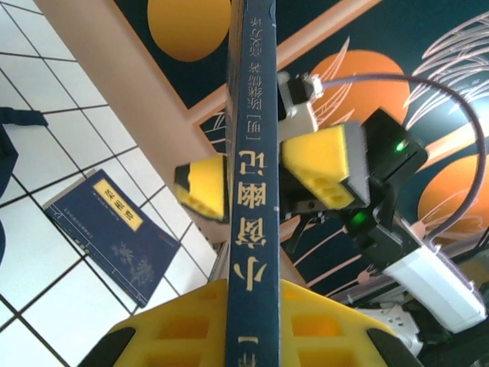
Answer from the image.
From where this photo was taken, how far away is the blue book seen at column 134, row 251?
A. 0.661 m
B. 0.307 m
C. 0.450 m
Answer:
C. 0.450 m
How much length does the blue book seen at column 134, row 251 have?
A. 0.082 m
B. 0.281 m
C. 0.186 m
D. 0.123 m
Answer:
C. 0.186 m
